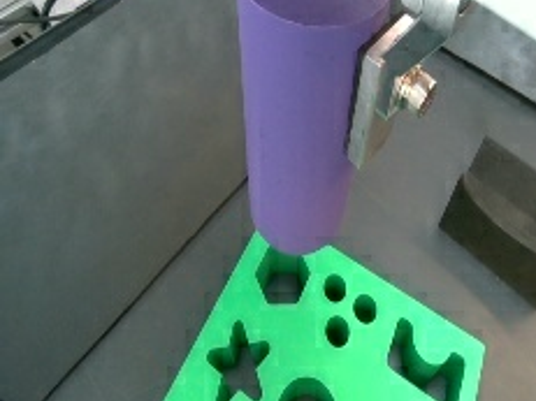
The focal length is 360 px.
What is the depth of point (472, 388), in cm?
30.6
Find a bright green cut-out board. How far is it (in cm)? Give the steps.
Location: (321, 330)
Endpoints: (193, 346), (481, 346)
Size in the image = 481 − 193 = 288 px
Real size ≈ 25.8 cm
Depth = focal length × real size ÷ size in the image = 360 × 25.8 ÷ 288 = 32.2 cm
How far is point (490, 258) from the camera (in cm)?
39.9
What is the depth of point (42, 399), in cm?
35.0
